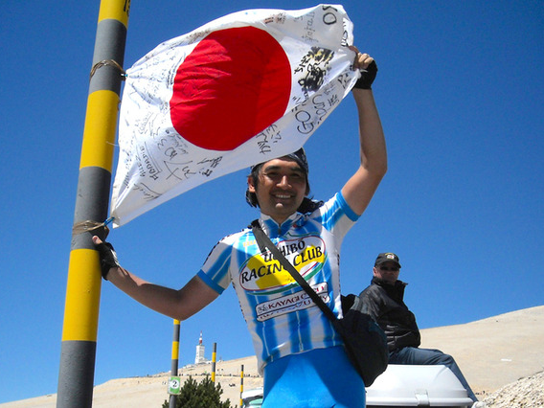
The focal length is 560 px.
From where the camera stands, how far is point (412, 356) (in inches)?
238

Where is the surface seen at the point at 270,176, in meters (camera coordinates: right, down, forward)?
(-0.01, -0.14, 2.91)

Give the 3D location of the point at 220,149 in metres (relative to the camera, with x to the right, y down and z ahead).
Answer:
(-0.28, -0.30, 3.10)

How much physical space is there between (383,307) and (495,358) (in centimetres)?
3768

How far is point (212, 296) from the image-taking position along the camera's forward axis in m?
2.87

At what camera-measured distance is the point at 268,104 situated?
3115 mm

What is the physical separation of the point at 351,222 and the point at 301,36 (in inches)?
43.4

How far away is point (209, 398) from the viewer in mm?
14562

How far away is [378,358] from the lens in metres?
2.47

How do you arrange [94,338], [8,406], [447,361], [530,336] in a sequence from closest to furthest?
[94,338] → [447,361] → [530,336] → [8,406]

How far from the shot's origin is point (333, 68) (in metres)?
3.06

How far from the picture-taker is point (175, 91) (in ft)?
10.3

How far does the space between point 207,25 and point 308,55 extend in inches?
23.7

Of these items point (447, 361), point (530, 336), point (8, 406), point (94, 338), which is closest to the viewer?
point (94, 338)

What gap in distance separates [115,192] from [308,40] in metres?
1.37

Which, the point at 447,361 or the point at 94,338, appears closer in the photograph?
the point at 94,338

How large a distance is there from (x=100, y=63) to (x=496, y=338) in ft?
169

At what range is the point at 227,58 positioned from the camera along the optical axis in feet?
10.1

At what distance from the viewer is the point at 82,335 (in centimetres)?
282

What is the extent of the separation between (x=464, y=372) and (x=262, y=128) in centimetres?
3647

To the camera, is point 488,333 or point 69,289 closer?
point 69,289

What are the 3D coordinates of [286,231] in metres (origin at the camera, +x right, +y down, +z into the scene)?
(0.07, 0.14, 2.81)
